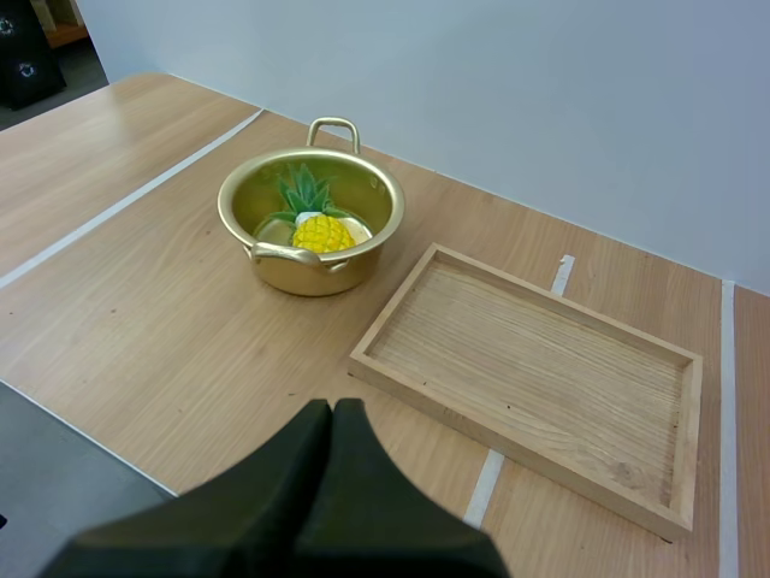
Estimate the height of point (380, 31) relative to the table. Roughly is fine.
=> It's 6 inches up.
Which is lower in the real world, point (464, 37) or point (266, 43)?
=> It's point (266, 43).
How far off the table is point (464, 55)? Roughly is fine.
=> Its height is 6 inches.
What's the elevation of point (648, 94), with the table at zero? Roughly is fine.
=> It's 6 inches up.
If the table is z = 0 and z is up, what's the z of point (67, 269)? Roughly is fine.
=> Its height is 0 inches.
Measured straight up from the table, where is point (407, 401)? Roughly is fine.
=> It's 0 inches up.
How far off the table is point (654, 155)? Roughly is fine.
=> It's 4 inches up.
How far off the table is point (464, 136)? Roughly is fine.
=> Its height is 2 inches.
